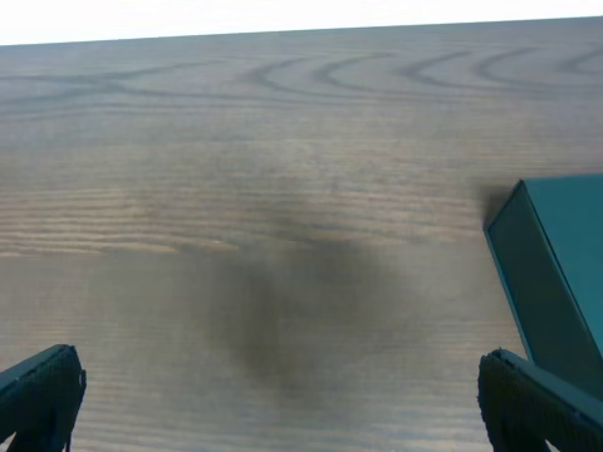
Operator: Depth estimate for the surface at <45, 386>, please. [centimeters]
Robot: Roughly 7.9 cm.
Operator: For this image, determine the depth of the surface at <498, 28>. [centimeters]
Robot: Roughly 56.8 cm.
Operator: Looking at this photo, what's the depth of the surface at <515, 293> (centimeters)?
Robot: Depth: 35.5 cm.
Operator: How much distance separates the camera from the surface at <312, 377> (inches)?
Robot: 13.0 in or so.
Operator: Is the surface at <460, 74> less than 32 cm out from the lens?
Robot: no
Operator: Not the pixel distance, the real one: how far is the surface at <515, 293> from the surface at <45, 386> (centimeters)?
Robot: Estimated: 36.2 cm.
